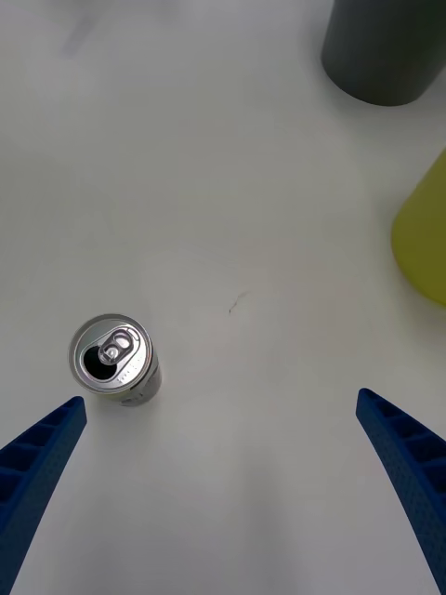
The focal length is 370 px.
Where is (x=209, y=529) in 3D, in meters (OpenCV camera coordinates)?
(-0.008, 0.181, 0.286)

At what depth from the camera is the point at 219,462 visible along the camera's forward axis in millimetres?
305

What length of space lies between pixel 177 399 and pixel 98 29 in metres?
0.48

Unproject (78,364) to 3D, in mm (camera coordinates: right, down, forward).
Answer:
(-86, 40, 223)

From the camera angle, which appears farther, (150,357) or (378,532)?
(378,532)

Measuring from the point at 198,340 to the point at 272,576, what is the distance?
0.644 ft

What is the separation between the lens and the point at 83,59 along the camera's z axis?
0.45 m

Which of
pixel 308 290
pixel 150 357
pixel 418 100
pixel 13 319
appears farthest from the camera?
pixel 418 100

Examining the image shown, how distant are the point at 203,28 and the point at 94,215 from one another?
12.91 inches

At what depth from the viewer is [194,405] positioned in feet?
1.04

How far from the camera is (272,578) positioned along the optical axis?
279mm

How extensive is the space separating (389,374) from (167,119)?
0.37 meters

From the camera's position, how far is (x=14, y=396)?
298 mm

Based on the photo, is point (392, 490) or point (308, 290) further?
point (308, 290)

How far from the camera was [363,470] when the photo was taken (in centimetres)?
31.4

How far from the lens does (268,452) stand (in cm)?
31.2

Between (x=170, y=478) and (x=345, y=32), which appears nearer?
(x=170, y=478)

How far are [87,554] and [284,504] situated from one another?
0.16 metres

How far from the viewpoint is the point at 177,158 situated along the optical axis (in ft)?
1.35

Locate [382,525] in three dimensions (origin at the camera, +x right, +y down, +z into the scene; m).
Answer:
(0.136, 0.188, 0.300)

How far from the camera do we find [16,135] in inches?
15.36

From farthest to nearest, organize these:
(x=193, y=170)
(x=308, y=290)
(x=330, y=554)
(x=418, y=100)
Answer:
(x=418, y=100) > (x=193, y=170) > (x=308, y=290) > (x=330, y=554)

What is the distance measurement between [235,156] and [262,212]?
8.0cm
